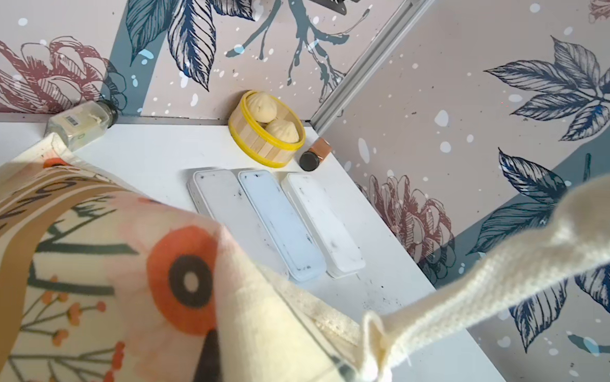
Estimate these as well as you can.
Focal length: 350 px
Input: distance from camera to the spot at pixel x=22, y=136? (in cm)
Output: 40.9 centimeters.
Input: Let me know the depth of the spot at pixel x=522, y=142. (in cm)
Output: 80.9 centimeters.
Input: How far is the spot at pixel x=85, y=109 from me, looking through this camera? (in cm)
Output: 45.3 centimeters.
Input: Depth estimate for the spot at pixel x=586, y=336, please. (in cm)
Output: 81.4 centimeters.
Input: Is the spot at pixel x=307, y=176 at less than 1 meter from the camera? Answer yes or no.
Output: Yes.
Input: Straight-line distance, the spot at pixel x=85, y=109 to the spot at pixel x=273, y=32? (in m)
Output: 0.401 meters.
